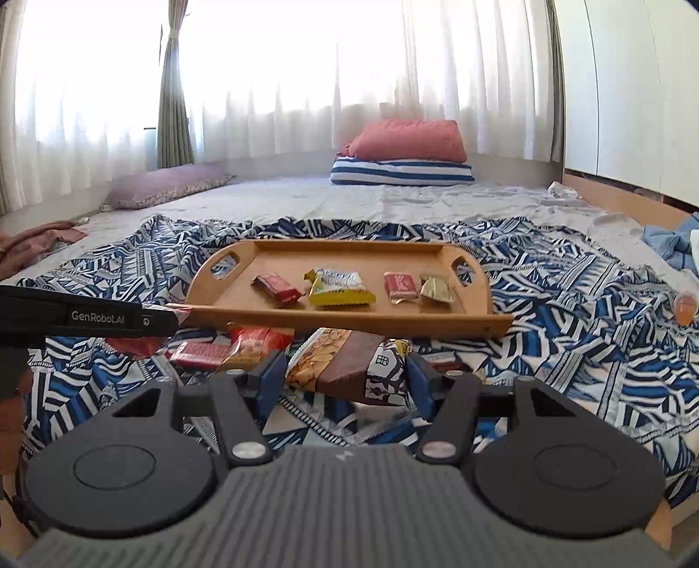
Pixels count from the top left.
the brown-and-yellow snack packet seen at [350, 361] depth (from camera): 14 cm
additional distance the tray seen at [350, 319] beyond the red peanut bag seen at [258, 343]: 7 cm
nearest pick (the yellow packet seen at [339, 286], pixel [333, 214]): the yellow packet seen at [339, 286]
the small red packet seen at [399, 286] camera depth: 40 cm
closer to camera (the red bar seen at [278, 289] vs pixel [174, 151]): the red bar seen at [278, 289]
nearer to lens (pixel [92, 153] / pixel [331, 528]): pixel [331, 528]
